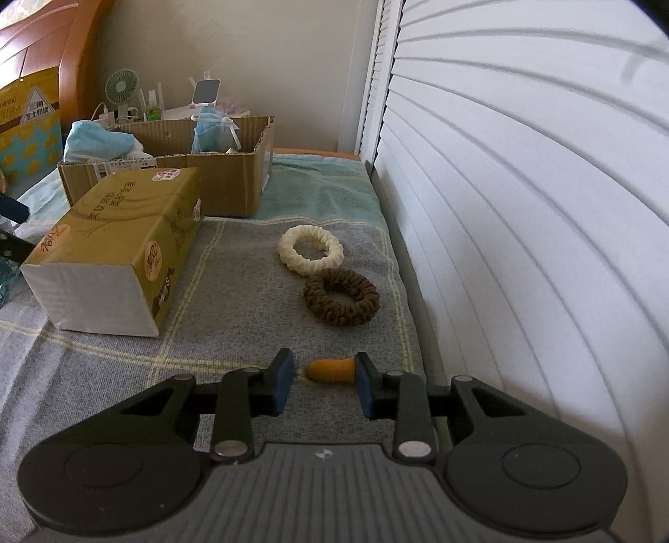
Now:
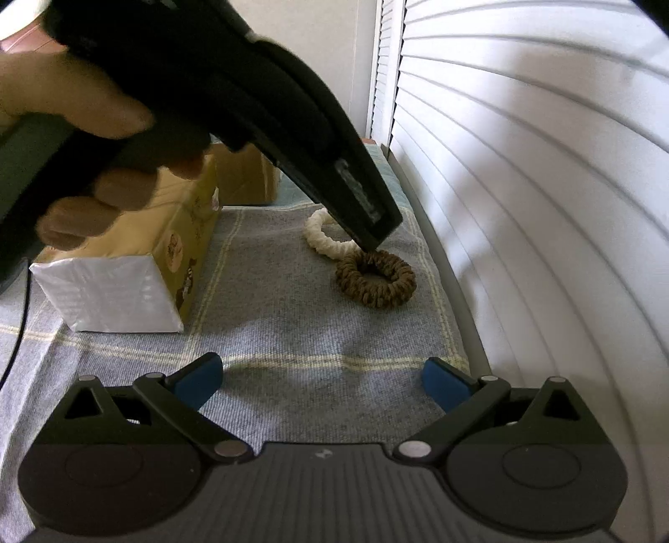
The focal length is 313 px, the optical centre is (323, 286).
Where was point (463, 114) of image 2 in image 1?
[444, 142]
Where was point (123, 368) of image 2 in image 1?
[102, 367]
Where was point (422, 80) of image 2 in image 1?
[409, 102]
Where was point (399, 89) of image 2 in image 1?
[387, 107]
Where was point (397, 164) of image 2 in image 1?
[379, 182]
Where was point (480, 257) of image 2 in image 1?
[446, 280]
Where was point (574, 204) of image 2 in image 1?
[533, 240]
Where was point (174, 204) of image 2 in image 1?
[155, 215]
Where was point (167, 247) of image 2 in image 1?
[147, 258]
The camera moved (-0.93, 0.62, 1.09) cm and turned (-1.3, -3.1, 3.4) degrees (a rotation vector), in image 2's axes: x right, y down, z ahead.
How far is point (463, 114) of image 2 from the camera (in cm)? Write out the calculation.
In image 1: (444, 142)
Lens distortion: too large to triangulate
Depth ≈ 19.1 cm
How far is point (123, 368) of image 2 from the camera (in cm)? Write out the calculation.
In image 1: (102, 367)
Lens distortion: too large to triangulate
Depth ≈ 14.6 cm
